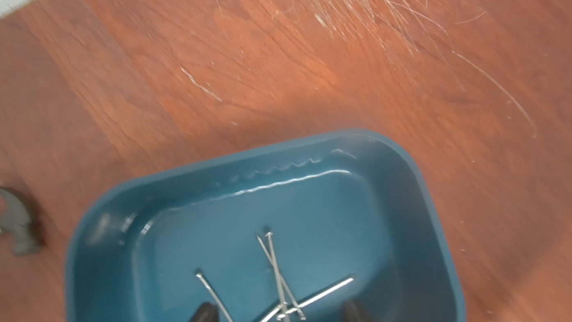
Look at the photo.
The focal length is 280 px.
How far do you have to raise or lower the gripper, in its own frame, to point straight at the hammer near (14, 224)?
Move the gripper 6.7 cm down.
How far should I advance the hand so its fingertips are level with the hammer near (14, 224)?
11.6 cm in the pointing direction.
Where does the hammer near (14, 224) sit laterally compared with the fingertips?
Something like 22.3 cm left.
